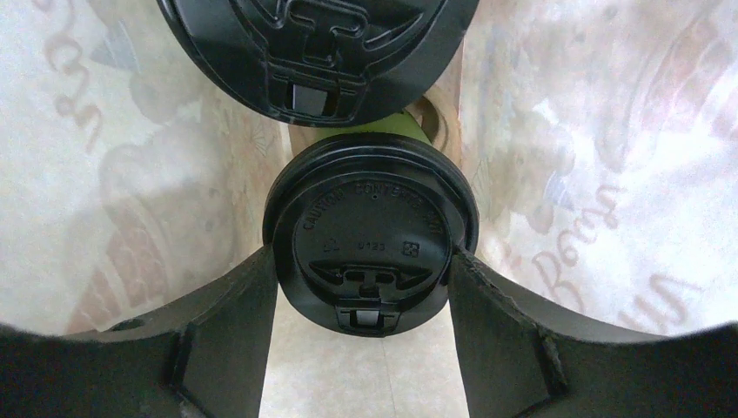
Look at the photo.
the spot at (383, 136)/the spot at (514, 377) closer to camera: The spot at (514, 377).
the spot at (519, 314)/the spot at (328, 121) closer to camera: The spot at (519, 314).
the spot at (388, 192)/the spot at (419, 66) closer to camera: The spot at (419, 66).
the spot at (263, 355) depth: 11.9 cm.
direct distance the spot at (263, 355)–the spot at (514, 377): 7.6 cm.
